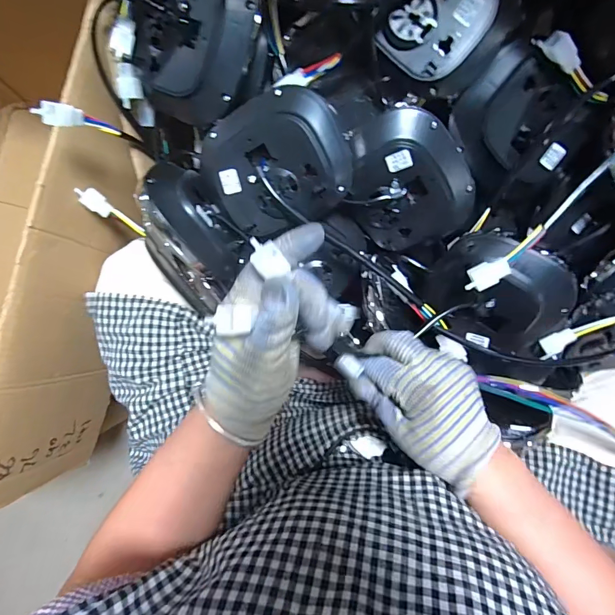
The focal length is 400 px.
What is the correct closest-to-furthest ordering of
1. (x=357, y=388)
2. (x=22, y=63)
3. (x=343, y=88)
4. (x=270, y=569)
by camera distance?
(x=270, y=569), (x=357, y=388), (x=343, y=88), (x=22, y=63)

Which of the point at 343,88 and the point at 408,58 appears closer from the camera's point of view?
the point at 408,58

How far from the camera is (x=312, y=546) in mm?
240

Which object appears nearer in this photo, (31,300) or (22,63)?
(31,300)

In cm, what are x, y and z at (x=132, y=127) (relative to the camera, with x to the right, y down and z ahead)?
(-18.0, -18.5, 41.1)

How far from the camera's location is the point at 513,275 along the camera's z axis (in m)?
0.332

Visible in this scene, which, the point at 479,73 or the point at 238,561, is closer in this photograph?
the point at 238,561

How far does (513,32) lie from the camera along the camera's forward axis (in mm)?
332

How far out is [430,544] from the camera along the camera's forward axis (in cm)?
24.9

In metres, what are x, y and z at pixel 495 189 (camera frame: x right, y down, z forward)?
(0.189, -0.119, 0.401)

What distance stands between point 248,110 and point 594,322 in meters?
0.382

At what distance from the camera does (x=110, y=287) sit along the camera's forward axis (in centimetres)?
44.2

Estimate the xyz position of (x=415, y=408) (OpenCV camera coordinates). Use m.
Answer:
(0.080, 0.075, 0.295)

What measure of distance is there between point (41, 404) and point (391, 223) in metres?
0.429

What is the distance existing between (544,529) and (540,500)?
0.019 meters

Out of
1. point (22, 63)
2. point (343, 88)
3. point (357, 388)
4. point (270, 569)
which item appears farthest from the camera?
point (22, 63)

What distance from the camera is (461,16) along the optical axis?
31.8 cm

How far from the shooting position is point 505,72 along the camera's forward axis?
0.344 m

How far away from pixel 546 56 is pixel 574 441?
0.398 meters

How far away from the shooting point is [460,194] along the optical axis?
0.395 meters

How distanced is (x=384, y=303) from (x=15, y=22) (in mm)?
879

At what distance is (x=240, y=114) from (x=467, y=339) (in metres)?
0.308

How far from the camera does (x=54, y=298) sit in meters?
0.425
